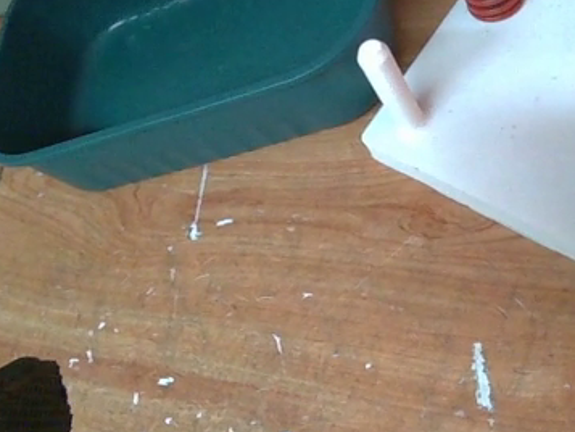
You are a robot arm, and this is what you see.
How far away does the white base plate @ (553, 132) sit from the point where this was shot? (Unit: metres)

0.264 m

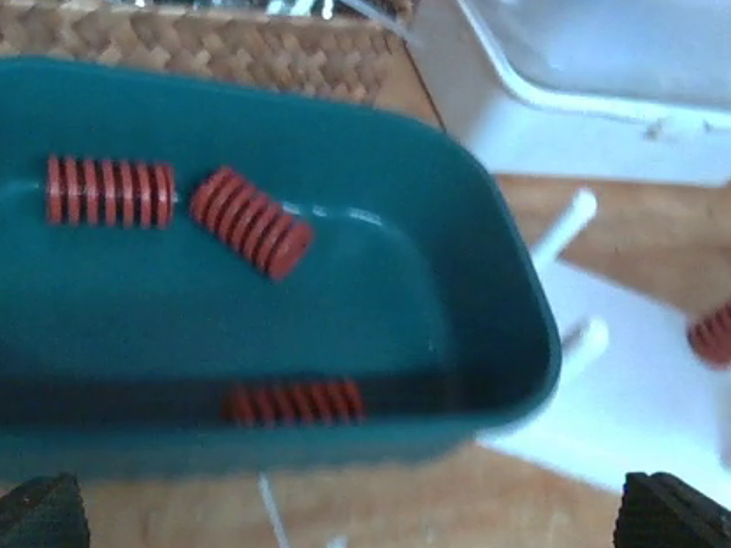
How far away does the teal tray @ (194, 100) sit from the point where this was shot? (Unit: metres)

0.292 m

